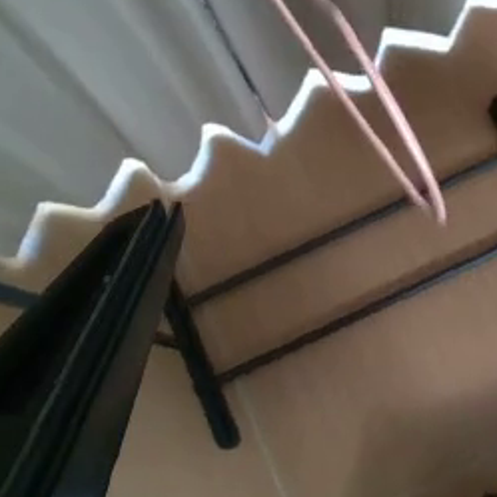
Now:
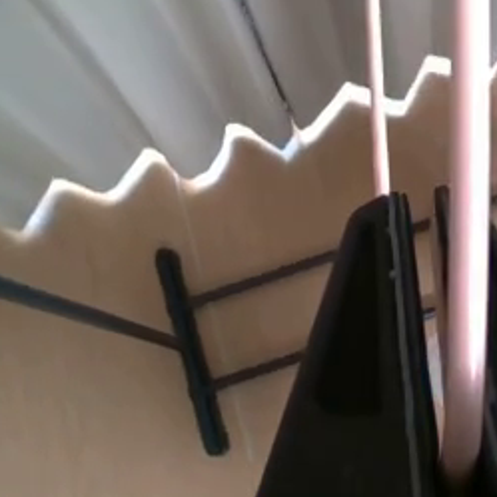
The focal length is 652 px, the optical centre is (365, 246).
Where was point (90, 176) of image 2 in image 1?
[76, 193]
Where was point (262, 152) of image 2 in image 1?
[240, 148]
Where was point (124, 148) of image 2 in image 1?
[106, 160]
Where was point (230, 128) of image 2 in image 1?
[206, 128]
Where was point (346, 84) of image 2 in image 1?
[310, 71]
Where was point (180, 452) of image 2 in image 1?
[193, 448]
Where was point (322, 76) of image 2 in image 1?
[289, 67]
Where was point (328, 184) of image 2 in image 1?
[308, 172]
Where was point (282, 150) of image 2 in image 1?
[259, 144]
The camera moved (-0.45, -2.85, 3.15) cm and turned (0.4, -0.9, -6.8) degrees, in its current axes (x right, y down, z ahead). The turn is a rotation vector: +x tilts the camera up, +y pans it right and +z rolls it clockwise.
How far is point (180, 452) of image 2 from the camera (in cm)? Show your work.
Match in image 1: (193, 448)
Lens distortion: small
With the camera's turn undone = (193, 448) rotated by (-0.4, 0.9, 6.8) degrees = (181, 431)
Shift in y = 431 - 452 = -21 px
Pixels from centre = 431 - 246 = 185 px
Depth = (focal length * move down - pixels from centre * move ahead) / shift = (652 * (-2.85) - 185 * 3.15) / (-21) = (-1858.2 - 582.75) / (-21) = -2440.95 / (-21) = 116.2 cm
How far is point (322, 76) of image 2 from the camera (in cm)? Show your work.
Match in image 1: (289, 67)
Lens distortion: small
With the camera's turn undone = (289, 67) rotated by (-0.4, 0.9, 6.8) degrees = (321, 65)
Shift in y = 65 - 76 = -11 px
Pixels from centre = 65 - 246 = -181 px
Depth = (focal length * move down - pixels from centre * move ahead) / shift = (652 * (-2.85) - (-181) * 3.15) / (-11) = (-1858.2 - (-570.15)) / (-11) = -1288.05 / (-11) = 117.1 cm
